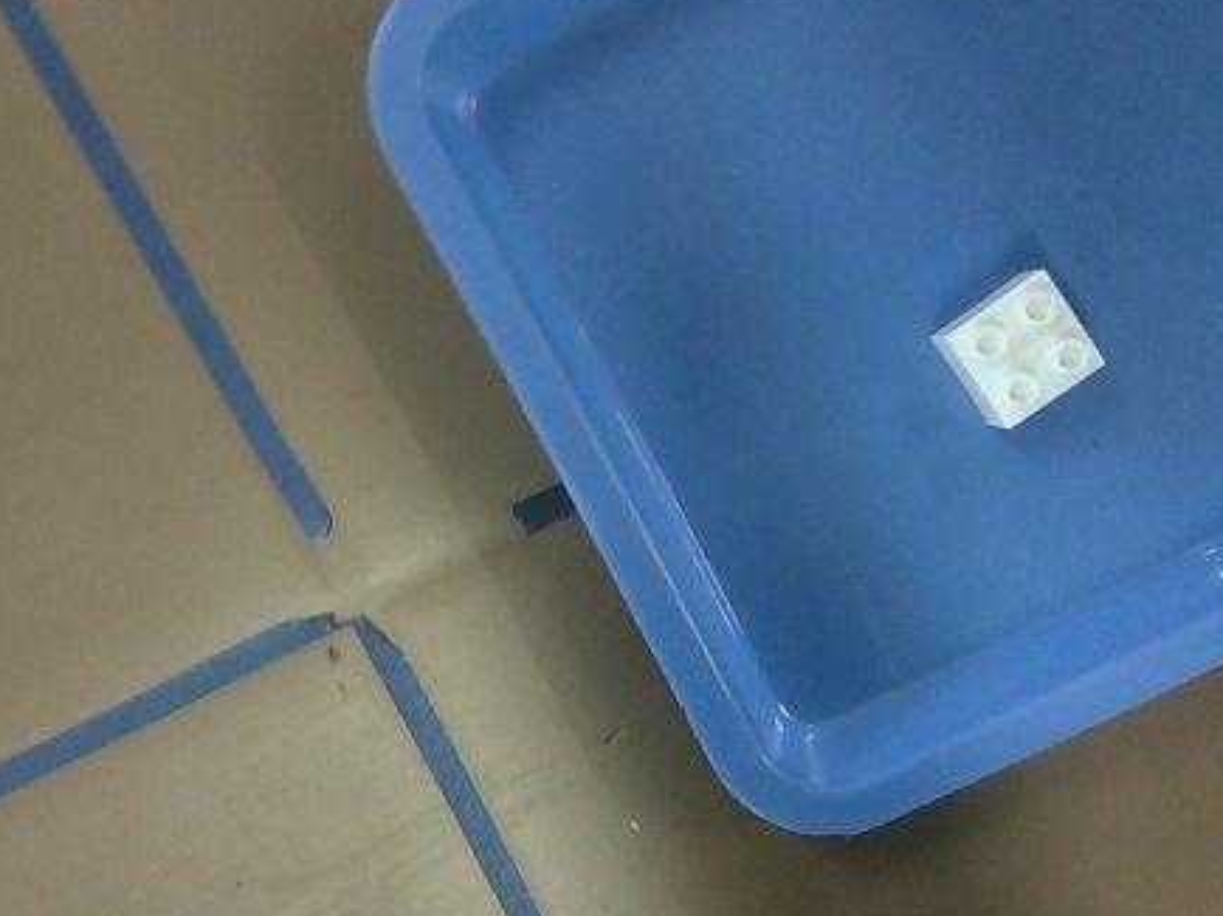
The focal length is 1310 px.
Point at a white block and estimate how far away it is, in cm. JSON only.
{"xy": [1021, 348], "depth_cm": 36.3}
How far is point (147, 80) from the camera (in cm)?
37.7
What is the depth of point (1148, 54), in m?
0.367
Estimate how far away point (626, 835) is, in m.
0.413
